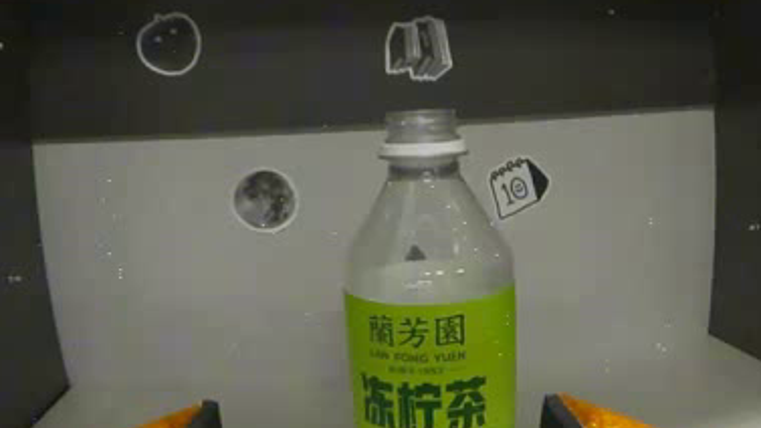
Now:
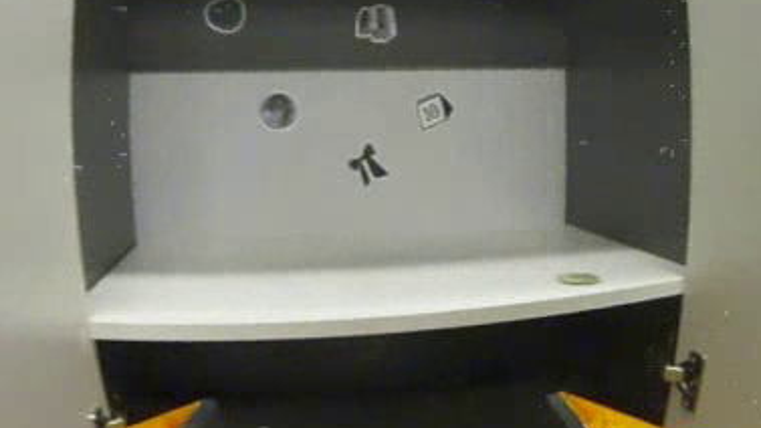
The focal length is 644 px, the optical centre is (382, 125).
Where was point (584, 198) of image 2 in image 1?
[747, 315]
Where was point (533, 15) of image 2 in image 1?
[667, 25]
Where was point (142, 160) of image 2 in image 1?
[62, 282]
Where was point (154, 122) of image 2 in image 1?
[73, 220]
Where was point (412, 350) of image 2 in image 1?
out of view
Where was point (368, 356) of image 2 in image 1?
out of view
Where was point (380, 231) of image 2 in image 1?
hidden
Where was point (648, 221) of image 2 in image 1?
out of view
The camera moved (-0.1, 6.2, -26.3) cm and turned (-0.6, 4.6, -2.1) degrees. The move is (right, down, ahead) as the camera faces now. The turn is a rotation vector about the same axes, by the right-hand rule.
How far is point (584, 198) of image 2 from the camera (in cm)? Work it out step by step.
Same point in image 1: (747, 315)
Lens distortion: too large to triangulate
Estimated depth ≈ 66.9 cm
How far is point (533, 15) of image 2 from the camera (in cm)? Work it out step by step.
Same point in image 1: (667, 25)
Lens distortion: too large to triangulate
Estimated depth ≈ 69.7 cm
